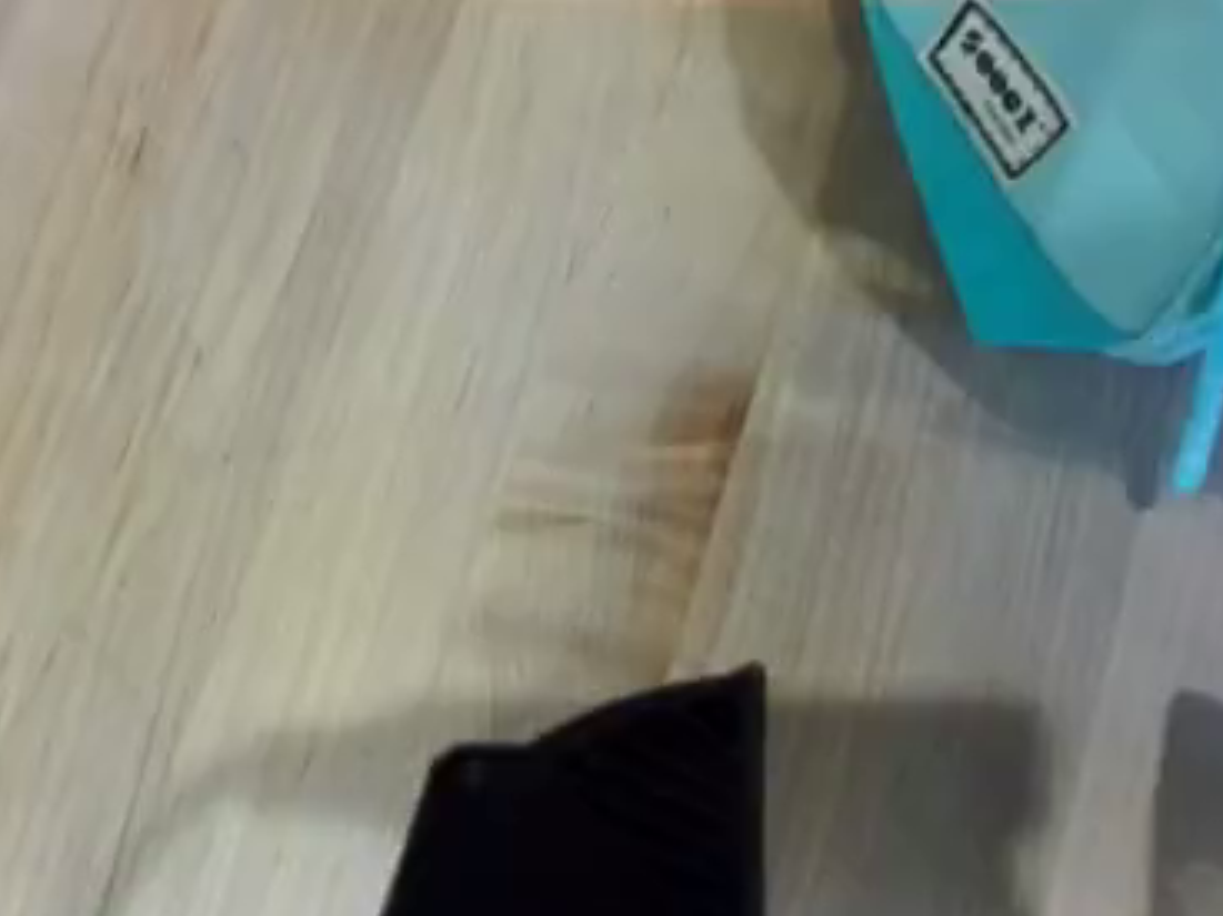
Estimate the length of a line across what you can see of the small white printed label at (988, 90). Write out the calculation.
True size ≈ 1.6 cm
Edges: (960, 111), (1028, 62)
Apparent size = √((1028 − 960)² + (111 − 62)²) = 84 px
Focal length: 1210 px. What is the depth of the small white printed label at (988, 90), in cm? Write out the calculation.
Distance from the camera = focal length × true size ÷ apparent size = 1210 × 1.6 ÷ 84 = 23.0 cm
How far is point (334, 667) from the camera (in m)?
0.255
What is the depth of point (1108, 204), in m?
0.235
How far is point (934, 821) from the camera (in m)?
0.259
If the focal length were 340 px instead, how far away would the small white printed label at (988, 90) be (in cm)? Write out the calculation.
Distance from the camera = focal length × true size ÷ apparent size = 340 × 1.6 ÷ 84 = 6.5 cm
